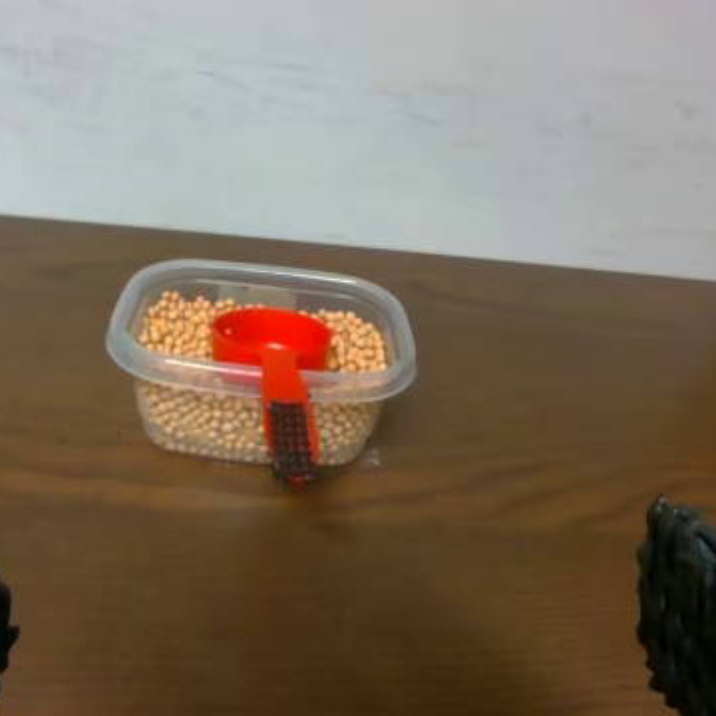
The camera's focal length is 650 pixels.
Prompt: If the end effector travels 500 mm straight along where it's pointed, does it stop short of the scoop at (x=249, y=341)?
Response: no

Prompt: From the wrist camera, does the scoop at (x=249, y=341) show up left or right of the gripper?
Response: left

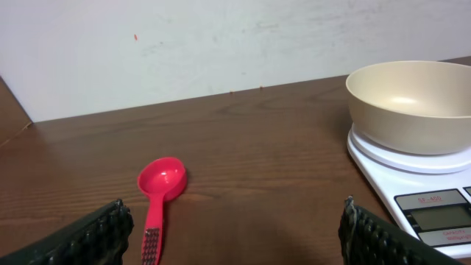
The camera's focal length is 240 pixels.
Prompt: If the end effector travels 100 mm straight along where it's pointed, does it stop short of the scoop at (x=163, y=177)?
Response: yes

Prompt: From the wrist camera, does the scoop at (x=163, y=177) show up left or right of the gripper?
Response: left

